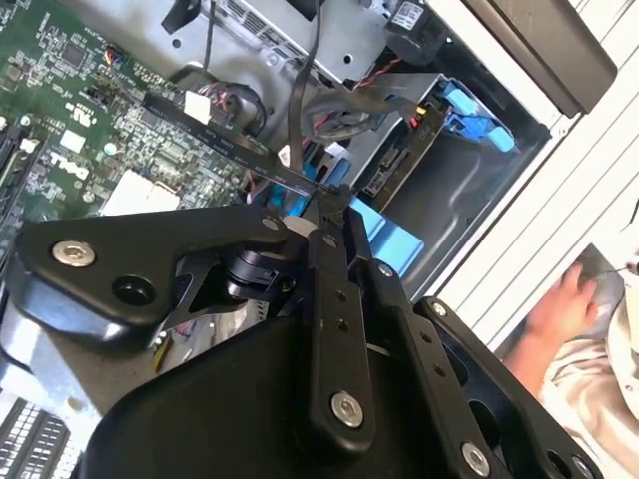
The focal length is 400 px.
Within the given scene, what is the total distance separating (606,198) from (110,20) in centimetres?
52.2

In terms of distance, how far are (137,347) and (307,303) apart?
0.120 feet

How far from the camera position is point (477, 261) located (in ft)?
1.45

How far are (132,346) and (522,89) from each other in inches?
7.77

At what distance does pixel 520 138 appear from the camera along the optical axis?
0.699 ft

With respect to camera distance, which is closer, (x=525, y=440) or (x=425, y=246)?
(x=525, y=440)

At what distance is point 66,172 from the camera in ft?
0.94

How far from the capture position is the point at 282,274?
0.11 meters

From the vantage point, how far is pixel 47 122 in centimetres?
27.2

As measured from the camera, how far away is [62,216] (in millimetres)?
297

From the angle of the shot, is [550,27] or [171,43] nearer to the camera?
[550,27]

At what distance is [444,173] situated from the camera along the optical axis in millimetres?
267

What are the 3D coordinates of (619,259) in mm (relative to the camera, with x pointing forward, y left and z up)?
(631, -486, -34)

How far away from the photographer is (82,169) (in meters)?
0.29

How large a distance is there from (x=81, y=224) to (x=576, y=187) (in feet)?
1.61

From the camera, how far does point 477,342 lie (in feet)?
0.36

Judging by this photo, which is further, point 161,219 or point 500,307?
point 500,307

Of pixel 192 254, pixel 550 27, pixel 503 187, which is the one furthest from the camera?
pixel 503 187

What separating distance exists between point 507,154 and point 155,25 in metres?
0.25

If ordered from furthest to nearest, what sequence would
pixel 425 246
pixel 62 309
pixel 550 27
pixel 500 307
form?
pixel 500 307
pixel 425 246
pixel 550 27
pixel 62 309

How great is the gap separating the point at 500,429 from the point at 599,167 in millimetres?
449

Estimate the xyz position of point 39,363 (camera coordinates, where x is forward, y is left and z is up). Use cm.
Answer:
(6.6, 4.7, -2.1)

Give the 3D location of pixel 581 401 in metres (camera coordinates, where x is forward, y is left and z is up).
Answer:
(0.700, -0.471, -0.292)
